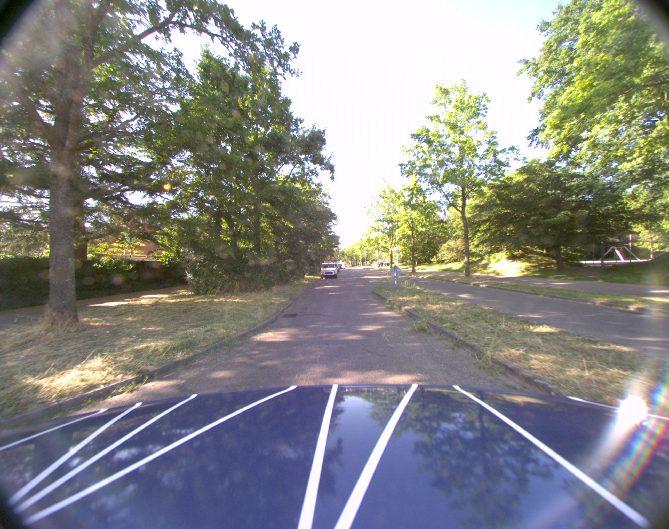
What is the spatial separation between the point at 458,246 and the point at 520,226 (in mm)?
18021

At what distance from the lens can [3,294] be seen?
9954 millimetres

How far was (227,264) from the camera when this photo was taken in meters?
10.6

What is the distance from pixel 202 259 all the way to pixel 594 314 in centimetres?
1437

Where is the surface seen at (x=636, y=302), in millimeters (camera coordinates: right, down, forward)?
(10172, 1177, 7956)

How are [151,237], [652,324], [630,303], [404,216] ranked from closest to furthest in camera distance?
1. [652,324]
2. [630,303]
3. [151,237]
4. [404,216]

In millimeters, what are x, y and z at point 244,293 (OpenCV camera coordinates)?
(-4546, 1328, 11711)

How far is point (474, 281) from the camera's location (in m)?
16.5

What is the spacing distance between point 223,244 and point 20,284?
30.2ft

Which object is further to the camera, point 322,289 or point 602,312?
point 322,289

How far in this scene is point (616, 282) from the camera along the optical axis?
12402mm

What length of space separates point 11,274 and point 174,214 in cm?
781

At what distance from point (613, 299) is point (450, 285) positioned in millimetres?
8138

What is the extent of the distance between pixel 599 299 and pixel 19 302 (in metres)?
23.4

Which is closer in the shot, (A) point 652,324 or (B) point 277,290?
(A) point 652,324

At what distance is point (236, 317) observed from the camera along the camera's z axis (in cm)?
731

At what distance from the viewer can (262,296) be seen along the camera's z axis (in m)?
11.7

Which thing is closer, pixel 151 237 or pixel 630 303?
pixel 630 303

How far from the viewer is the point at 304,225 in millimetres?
19100

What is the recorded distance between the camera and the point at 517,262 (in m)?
22.5

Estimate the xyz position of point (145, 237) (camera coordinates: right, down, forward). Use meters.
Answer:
(-14.00, -2.18, 17.27)

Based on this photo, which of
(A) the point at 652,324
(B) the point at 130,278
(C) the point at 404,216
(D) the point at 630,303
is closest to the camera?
(A) the point at 652,324

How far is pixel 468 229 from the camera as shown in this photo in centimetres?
1741
